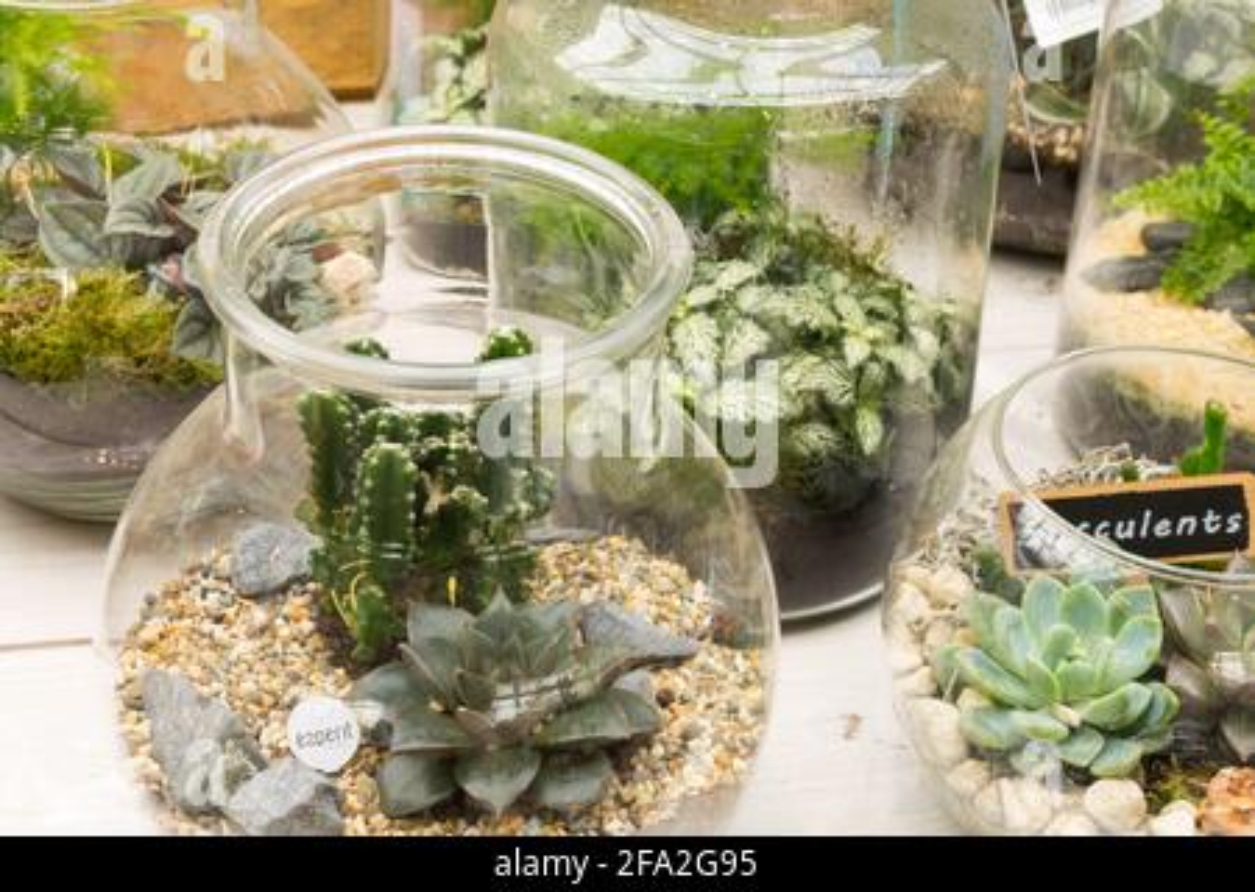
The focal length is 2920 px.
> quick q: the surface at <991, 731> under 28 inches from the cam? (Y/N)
N
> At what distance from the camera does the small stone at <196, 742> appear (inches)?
~35.8 inches
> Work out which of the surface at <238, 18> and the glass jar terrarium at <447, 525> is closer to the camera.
The glass jar terrarium at <447, 525>
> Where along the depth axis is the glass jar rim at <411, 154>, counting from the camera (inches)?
~38.7 inches
